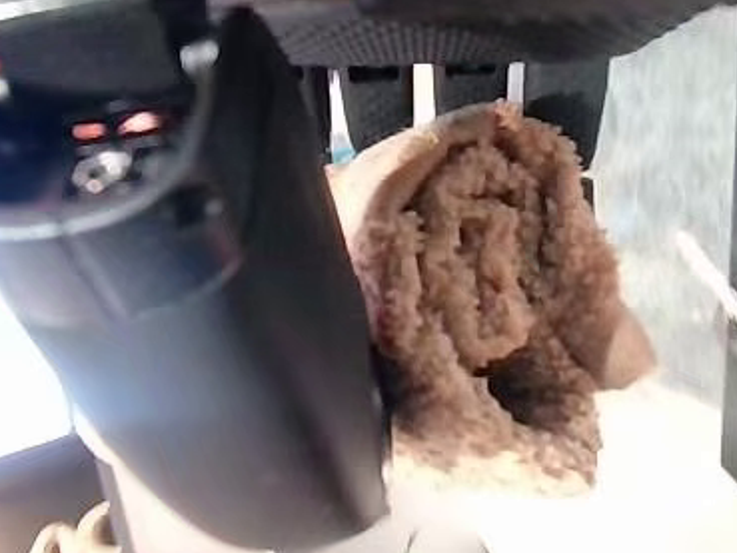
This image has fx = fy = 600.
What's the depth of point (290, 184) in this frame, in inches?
2.7in
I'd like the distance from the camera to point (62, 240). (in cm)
5.8cm
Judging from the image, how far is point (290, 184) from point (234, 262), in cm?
1.1cm
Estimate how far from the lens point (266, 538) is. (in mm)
100mm
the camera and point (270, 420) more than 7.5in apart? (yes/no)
no
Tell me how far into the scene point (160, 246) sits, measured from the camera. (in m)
0.060m
